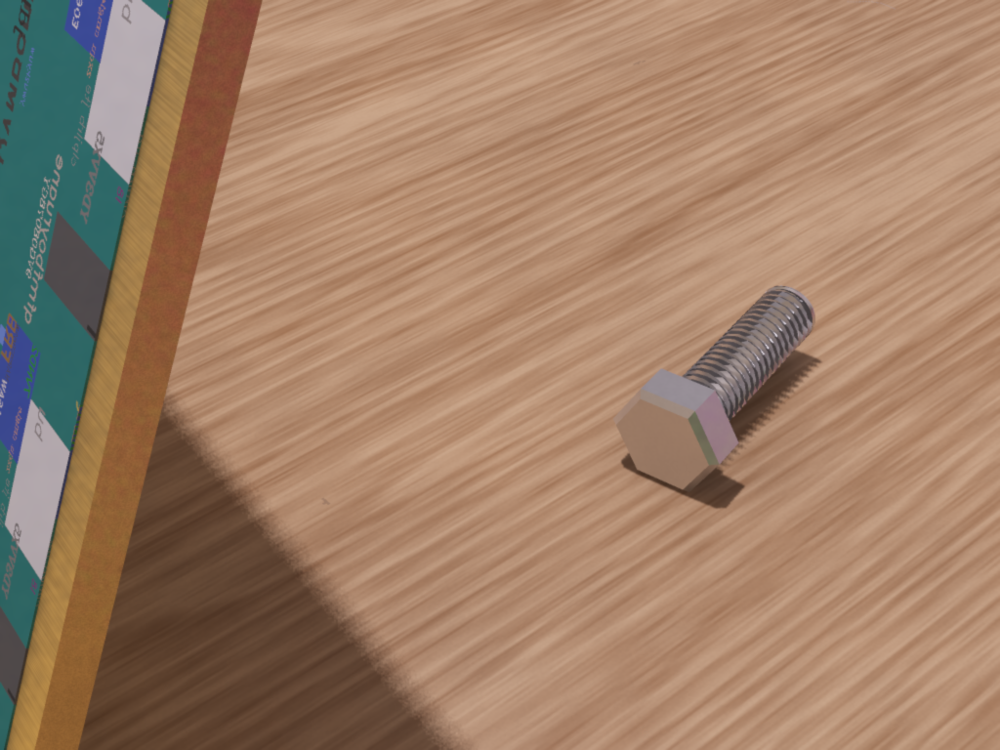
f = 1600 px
[INFO] Euclidean distance pixel [653, 319] to the bolt located at [704, 400]: 7.0 cm
[INFO] farther item, pixel [106, 511] vs the bolt located at [704, 400]: the bolt located at [704, 400]
[INFO] pixel [69, 398] depth estimate: 24.6 cm
[INFO] pixel [471, 76] camera distance: 53.9 cm
[INFO] line length pixel [155, 120] to pixel [69, 398]: 4.9 cm
[INFO] camera range to pixel [138, 186]: 22.7 cm
